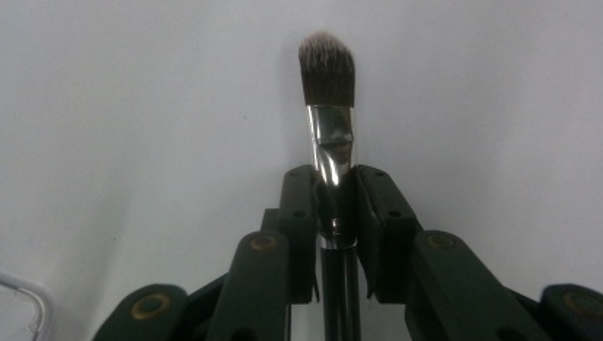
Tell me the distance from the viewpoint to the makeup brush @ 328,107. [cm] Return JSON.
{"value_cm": 8.6}
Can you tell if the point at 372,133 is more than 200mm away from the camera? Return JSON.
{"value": false}
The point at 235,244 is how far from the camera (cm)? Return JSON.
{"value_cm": 11.0}
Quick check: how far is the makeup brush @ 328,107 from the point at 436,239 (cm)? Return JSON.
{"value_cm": 4.3}
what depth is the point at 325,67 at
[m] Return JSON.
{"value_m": 0.085}
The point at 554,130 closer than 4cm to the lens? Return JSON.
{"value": false}
